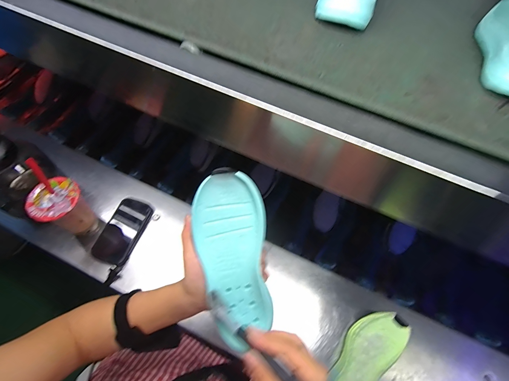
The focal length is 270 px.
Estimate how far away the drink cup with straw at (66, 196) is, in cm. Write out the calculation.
Edges: (25, 160), (96, 227)
True span ~ 19.7 cm
Span in pixels = sqrt((96 - 25)**2 + (227 - 160)**2) = 98 px
Depth = focal length * true span / span in pixels = 270 * 19.7 / 98 = 54.3 cm
